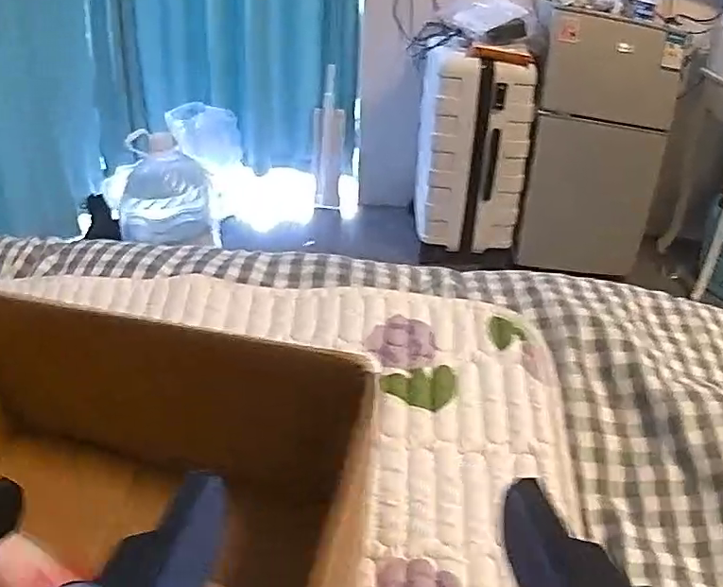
- What is the depth value of the bottle at (24, 572) (mm)? A rough figure will do.
- around 206 millimeters
- Could you estimate how far the spot at pixel (456, 42) is from the camera (mm)? A rough figure will do.
- around 1514 millimeters
- Say whether the spot at pixel (644, 555) is located less than 200 millimeters from the camera that shot this.
- no
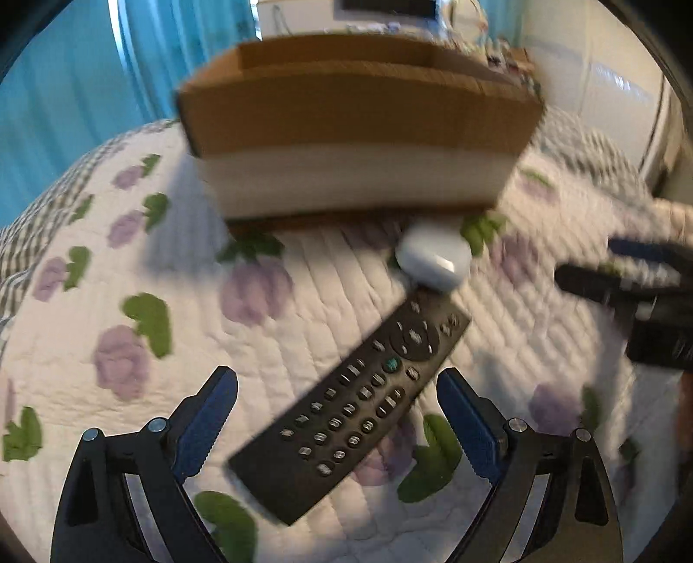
- What is the depth value of the small white case at (434, 257) (mm)? A rough figure will do.
- around 150 millimeters
- Could you estimate how far the cardboard box at (360, 126) is from the camera (mm)? A rough figure will do.
- around 109 millimeters
- Say whether the black remote control at (353, 403) is located less than 160 millimeters from the camera that shot this.
- yes
